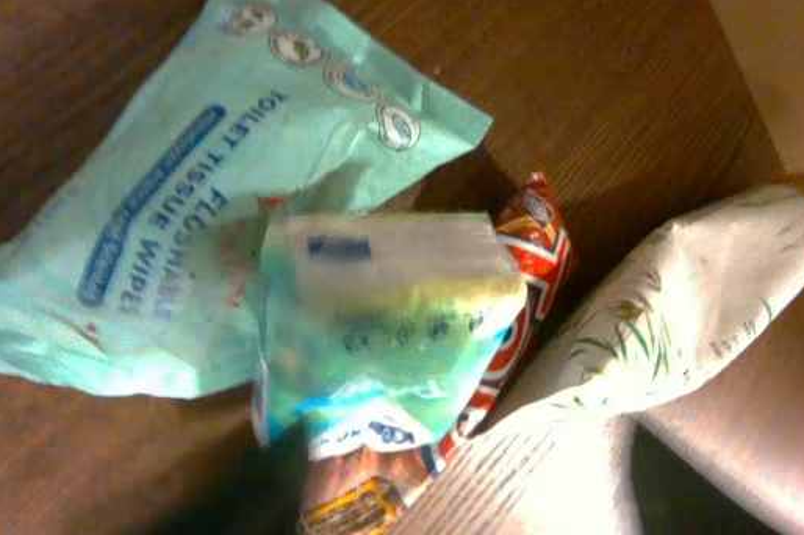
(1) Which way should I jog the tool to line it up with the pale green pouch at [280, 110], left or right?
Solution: left
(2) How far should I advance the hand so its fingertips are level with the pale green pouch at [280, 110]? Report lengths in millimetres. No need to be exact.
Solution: 43
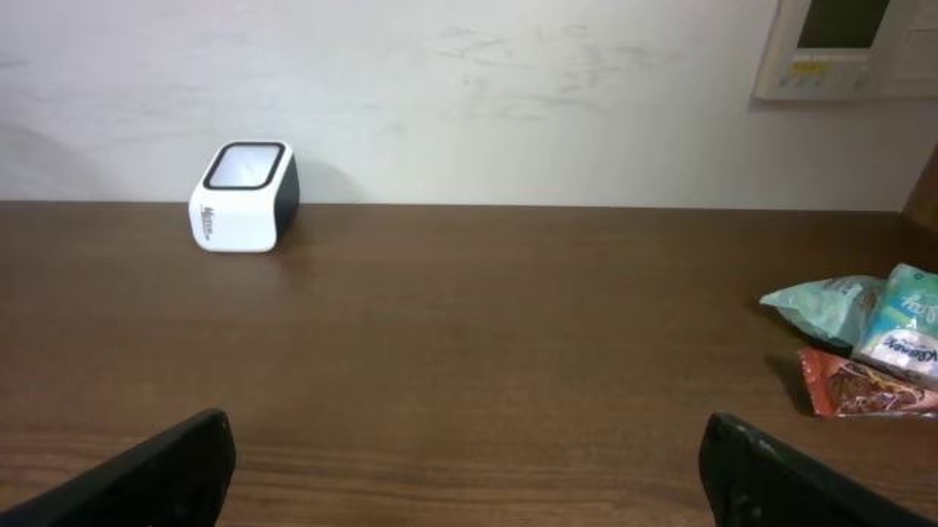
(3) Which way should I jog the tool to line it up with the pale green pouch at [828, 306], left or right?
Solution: right
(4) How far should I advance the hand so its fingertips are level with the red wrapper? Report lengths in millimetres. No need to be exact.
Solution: 179
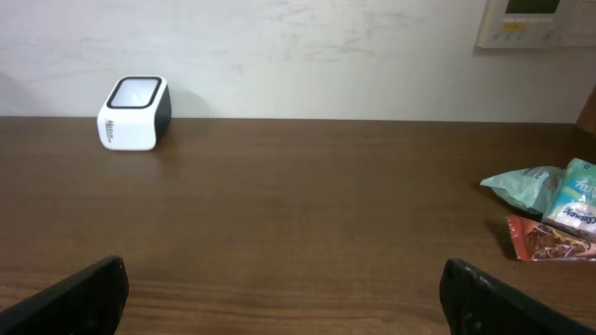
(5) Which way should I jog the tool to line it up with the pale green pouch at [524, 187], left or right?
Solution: right
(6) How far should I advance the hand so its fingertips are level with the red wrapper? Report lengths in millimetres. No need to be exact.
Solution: 179
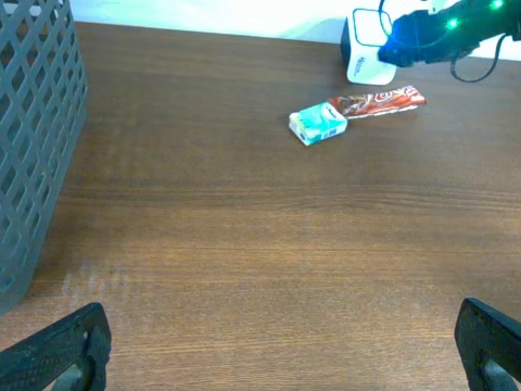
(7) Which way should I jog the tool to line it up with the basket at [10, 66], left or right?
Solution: left
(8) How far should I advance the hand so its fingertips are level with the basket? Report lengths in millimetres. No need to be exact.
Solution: 223
